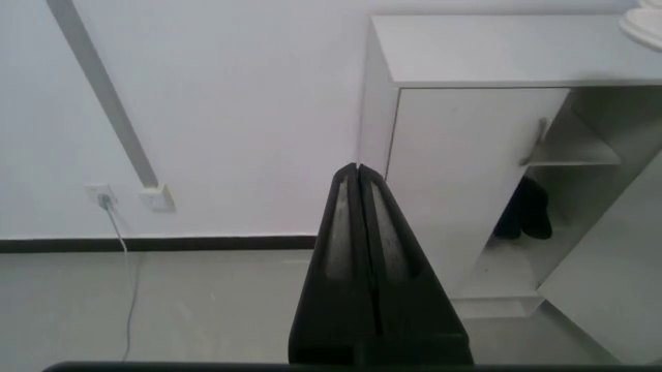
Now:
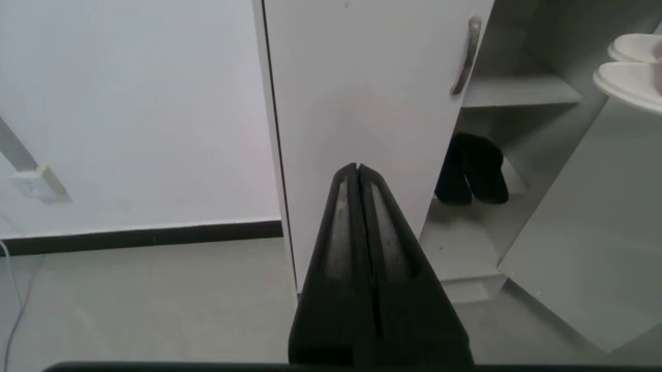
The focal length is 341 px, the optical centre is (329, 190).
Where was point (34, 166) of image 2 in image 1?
[156, 184]
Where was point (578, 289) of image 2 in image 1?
[610, 316]
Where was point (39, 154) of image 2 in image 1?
[162, 175]
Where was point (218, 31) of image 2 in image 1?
[325, 92]
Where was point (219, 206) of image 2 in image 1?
[296, 221]
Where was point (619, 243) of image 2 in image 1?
[648, 282]
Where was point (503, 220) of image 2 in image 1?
[544, 250]
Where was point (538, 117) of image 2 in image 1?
[583, 169]
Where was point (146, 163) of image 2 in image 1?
[245, 186]
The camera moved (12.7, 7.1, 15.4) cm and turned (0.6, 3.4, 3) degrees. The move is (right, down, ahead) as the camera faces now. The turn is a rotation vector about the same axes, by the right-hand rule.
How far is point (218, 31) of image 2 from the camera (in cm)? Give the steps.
In image 1: (325, 92)
Lens distortion: small
Without the rotation = (325, 92) rotated by (-0.6, -3.4, -3) degrees = (300, 96)
Disparity in x = 300 − 218 = 82 px
Pixels from centre = 300 − 329 = -29 px
Depth = (focal length × move right − pixels from centre × move ahead) / disparity = (341 × 12.7 − (-29) × 15.4) / 82 = (4330.7 − (-446.6)) / 82 = 4777.3 / 82 = 58.3 cm
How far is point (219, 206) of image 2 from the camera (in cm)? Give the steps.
In image 1: (296, 221)
Lens distortion: small
Without the rotation = (296, 221) rotated by (-0.6, -3.4, -3) degrees = (277, 227)
Disparity in x = 277 − 219 = 58 px
Pixels from centre = 277 − 329 = -52 px
Depth = (focal length × move right − pixels from centre × move ahead) / disparity = (341 × 12.7 − (-52) × 15.4) / 58 = (4330.7 − (-800.8)) / 58 = 5131.5 / 58 = 88.5 cm
